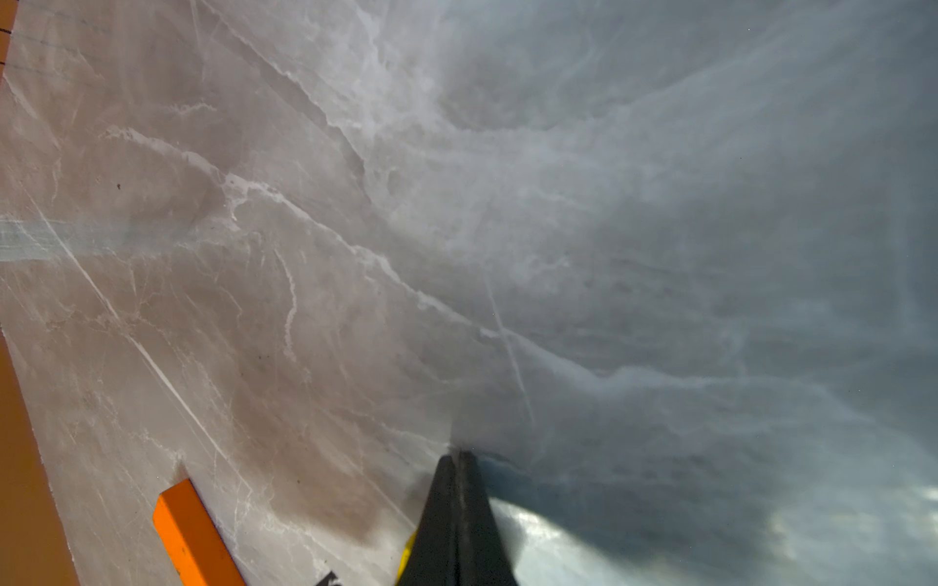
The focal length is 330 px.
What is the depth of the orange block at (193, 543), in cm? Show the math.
Actual span: about 2.9 cm
Endpoints: (169, 556), (217, 531)
Apparent span = sqrt((217 - 169)^2 + (556 - 531)^2) = 54 px
Distance from the camera = focal length * actual span / apparent span = 330 * 2.9 / 54 = 17.7 cm
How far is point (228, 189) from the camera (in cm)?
13.5
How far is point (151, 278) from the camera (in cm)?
18.2
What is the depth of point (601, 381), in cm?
7.6
